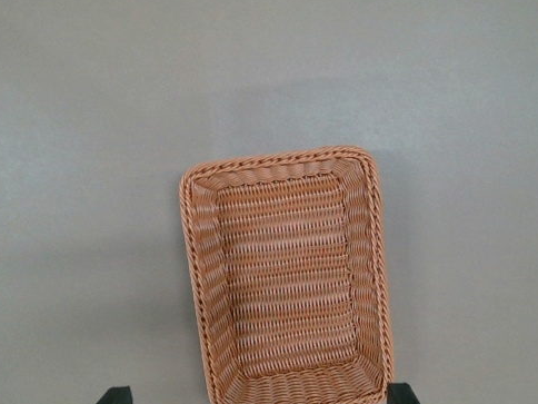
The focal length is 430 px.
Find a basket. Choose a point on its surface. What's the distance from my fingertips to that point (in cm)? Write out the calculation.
Where the fingertips would meet: at (261, 392), depth ≈ 16.4 cm
Basket: at (282, 228), depth ≈ 58.4 cm
Ahead = object depth − fingertip depth = 58.4 − 16.4 = 42.0 cm
Right of the fingertips ≈ 0.2 cm
Down from the fingertips ≈ -6.9 cm
Straight-line distance = √(ahead² + right² + down²) = √(42.0² + 0.2² + (-6.9)²) = 42.6 cm
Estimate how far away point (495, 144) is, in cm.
57.5
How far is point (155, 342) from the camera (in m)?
0.609
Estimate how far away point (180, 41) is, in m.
0.555
